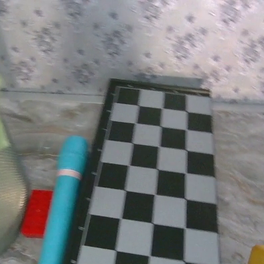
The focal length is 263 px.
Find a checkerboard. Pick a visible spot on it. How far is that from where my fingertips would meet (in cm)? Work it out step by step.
Where the fingertips would meet: pixel (120, 260), depth ≈ 9.3 cm
Checkerboard: pixel (150, 201), depth ≈ 33.9 cm
Forward = object depth - fingertip depth = 33.9 - 9.3 = 24.6 cm
Right of the fingertips ≈ 4.1 cm
Down from the fingertips ≈ 1.7 cm
Straight-line distance = sqrt(forward^2 + right^2 + down^2) = sqrt(24.6^2 + 4.1^2 + 1.7^2) = 25.0 cm
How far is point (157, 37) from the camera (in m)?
0.420
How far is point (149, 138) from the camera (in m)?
0.396
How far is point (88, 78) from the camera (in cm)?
49.8
